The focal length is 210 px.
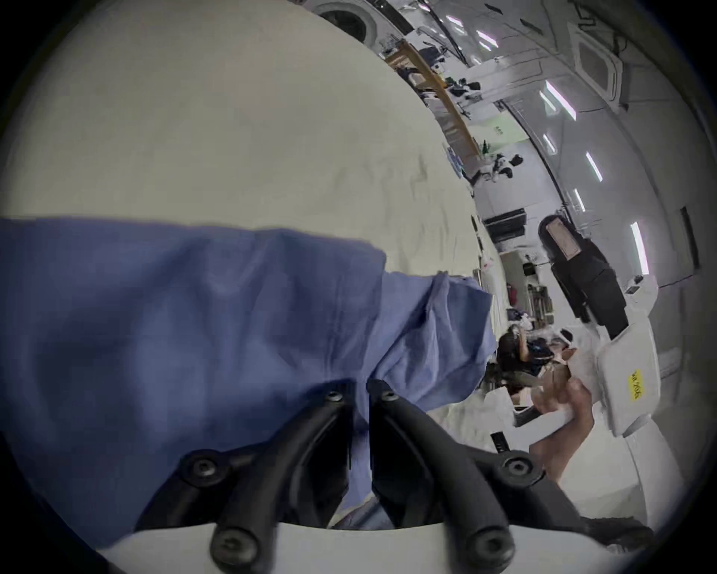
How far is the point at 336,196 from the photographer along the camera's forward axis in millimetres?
162

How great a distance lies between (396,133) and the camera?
308mm

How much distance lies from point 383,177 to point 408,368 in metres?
0.208

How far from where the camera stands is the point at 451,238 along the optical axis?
379 mm

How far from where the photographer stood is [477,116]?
4.025m

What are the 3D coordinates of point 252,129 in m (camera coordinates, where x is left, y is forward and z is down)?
(0.074, 0.110, -0.110)

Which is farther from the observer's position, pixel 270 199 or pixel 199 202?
pixel 270 199

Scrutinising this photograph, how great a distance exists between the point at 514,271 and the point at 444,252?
11.751ft

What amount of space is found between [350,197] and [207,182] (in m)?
0.118

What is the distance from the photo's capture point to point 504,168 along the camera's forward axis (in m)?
2.940

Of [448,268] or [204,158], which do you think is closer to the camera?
[204,158]

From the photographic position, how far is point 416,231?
10.24 inches

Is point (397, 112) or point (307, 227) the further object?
point (397, 112)

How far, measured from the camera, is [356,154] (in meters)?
0.197

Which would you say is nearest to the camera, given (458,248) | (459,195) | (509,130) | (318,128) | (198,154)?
(198,154)

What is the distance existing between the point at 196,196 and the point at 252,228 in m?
0.036

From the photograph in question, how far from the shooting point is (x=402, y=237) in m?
0.229

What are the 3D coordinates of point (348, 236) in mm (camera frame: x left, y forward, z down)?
(8, 164, -40)

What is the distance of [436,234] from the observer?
0.317 metres

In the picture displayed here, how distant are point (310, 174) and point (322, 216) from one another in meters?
0.036

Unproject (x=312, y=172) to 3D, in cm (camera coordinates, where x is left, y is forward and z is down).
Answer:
(3.6, 14.6, -8.8)

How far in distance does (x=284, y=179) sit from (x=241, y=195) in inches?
1.41

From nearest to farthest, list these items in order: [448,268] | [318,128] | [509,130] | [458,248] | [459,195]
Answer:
[318,128] < [448,268] < [458,248] < [459,195] < [509,130]
